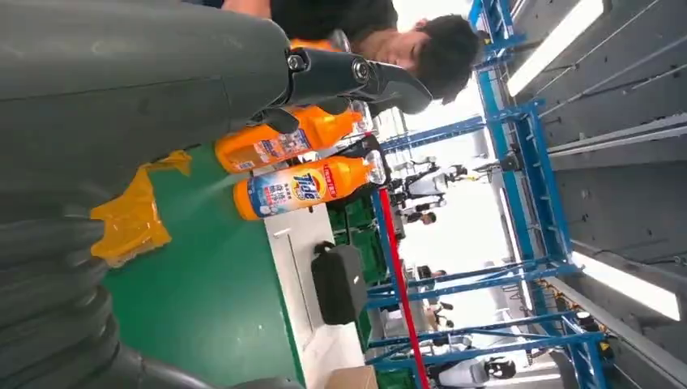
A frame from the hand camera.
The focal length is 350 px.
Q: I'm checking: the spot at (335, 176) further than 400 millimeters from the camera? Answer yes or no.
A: Yes.
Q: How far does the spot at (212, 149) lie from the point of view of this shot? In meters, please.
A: 0.631 meters.
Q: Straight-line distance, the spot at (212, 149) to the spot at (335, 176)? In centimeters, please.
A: 22.9 centimeters.
